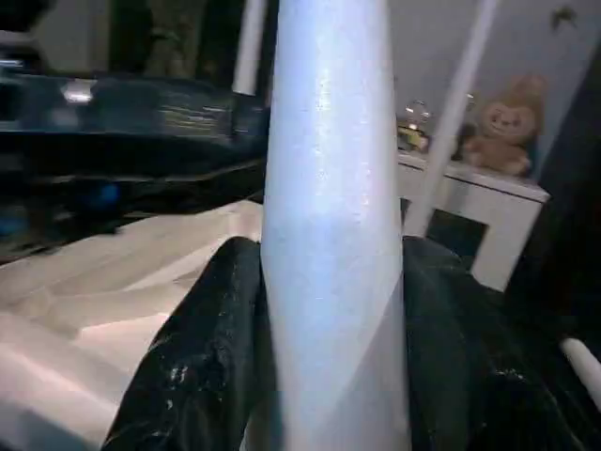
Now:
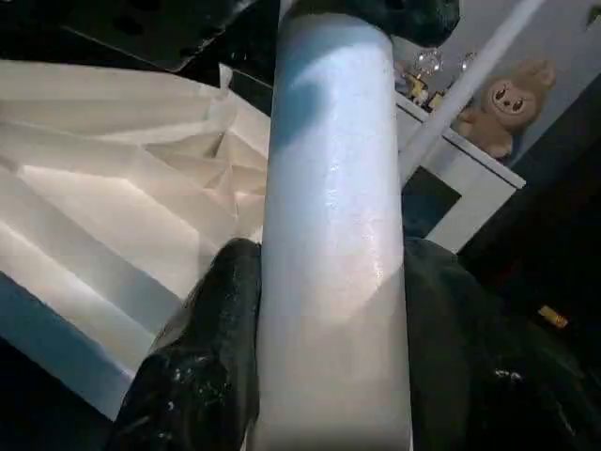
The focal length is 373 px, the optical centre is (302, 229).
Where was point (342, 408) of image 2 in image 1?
out of view
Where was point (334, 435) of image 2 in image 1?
out of view
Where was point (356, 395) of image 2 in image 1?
out of view
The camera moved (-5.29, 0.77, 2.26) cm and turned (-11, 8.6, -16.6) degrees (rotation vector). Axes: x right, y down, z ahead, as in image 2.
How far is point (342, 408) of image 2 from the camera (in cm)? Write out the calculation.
In image 1: out of view, so can't triangulate
Depth by eye ≈ 8.4 cm
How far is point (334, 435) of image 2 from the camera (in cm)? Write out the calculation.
In image 1: out of view, so can't triangulate
Depth by eye ≈ 8.2 cm
